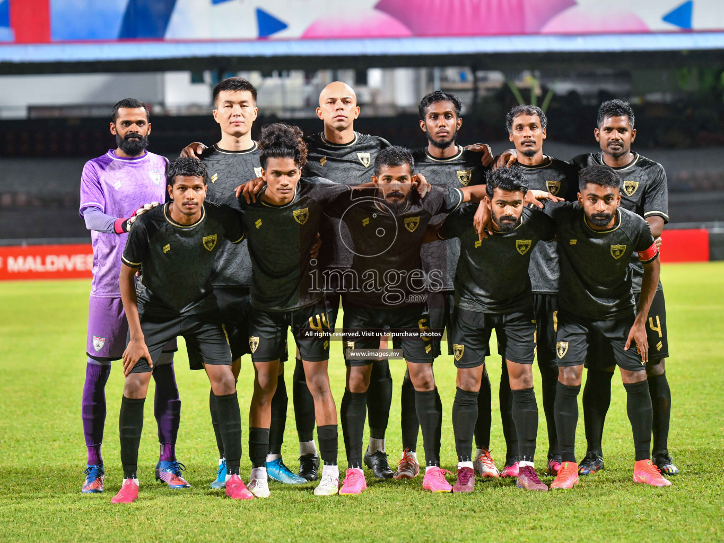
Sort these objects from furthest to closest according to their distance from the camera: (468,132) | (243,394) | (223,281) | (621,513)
(468,132) → (243,394) → (223,281) → (621,513)

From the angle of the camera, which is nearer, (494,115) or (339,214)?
(339,214)

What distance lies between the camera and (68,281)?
35.7 meters

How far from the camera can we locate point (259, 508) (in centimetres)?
782

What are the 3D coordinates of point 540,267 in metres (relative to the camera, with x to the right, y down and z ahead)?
(1.00, -0.02, 8.97)

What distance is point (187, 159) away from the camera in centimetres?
820

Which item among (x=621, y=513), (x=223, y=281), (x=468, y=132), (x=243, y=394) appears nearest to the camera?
(x=621, y=513)

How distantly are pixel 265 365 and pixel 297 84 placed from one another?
56851 millimetres

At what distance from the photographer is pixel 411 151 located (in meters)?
8.63

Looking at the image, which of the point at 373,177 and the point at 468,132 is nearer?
the point at 373,177

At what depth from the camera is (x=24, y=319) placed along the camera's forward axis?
2449 centimetres

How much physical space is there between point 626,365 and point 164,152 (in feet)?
159

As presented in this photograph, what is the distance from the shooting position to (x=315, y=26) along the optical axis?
43.4m

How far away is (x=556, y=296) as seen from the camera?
29.2ft

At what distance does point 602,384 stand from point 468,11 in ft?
116

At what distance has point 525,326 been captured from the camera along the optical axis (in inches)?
331

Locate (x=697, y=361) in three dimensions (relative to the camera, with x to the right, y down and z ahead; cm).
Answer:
(339, 91, 1612)

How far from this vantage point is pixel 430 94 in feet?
30.3

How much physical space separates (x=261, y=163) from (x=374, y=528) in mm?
2225

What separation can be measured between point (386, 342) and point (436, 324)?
464 mm

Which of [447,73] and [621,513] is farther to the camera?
[447,73]

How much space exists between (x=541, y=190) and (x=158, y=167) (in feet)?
7.65

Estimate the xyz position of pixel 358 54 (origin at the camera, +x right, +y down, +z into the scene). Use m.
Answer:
(-0.09, -5.82, 42.94)
